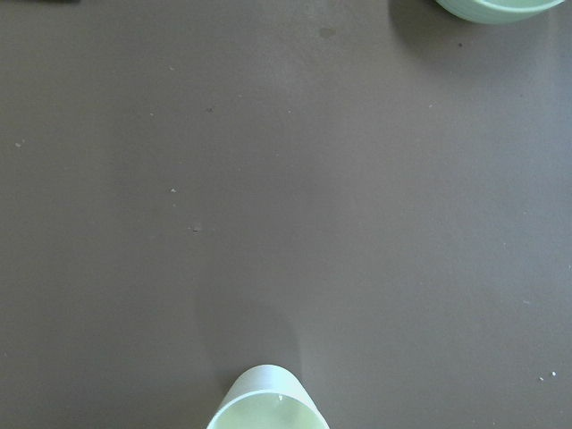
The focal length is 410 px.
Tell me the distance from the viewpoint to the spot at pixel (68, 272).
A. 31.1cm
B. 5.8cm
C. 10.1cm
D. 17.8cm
A.

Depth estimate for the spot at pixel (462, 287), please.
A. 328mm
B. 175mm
A.

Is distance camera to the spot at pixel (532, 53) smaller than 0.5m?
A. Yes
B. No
A.

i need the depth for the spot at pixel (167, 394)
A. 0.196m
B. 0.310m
B.

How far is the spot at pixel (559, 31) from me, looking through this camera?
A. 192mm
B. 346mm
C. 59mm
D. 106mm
B.

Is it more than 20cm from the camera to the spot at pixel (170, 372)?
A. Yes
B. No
A.

